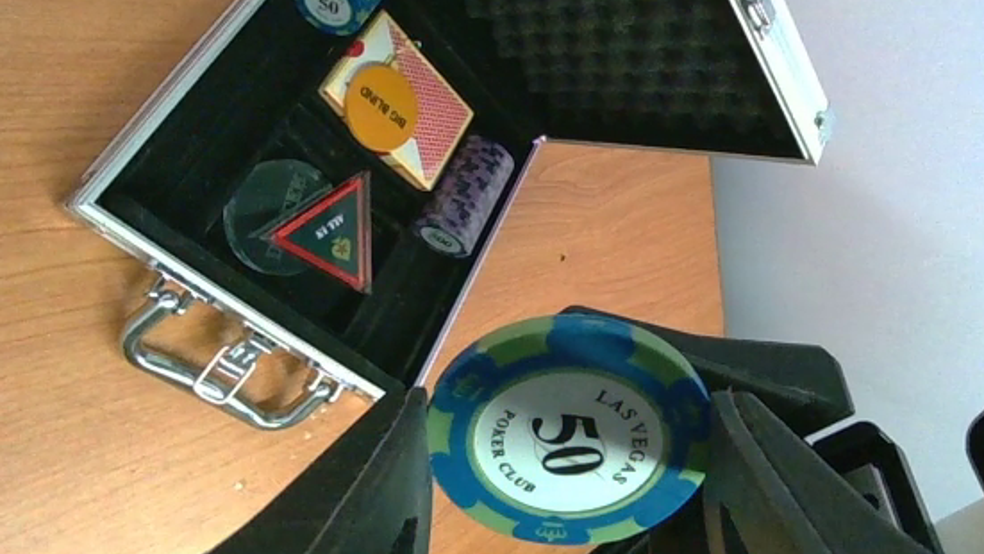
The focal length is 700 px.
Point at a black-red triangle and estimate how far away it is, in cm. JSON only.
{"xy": [327, 235], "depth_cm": 37.7}
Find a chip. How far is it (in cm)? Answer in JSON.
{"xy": [568, 422], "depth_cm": 9.5}
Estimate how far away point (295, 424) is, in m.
0.363
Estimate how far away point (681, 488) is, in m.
0.076
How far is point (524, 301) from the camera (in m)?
0.529
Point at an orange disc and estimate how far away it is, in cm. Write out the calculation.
Pixel: (379, 97)
Edges: (381, 65), (381, 152)
Size in pixels = 152 - 65 = 87 px
Physical size: about 5.0 cm
Distance from the camera = focal length * physical size / size in pixels = 700 * 5.0 / 87 = 40.2 cm
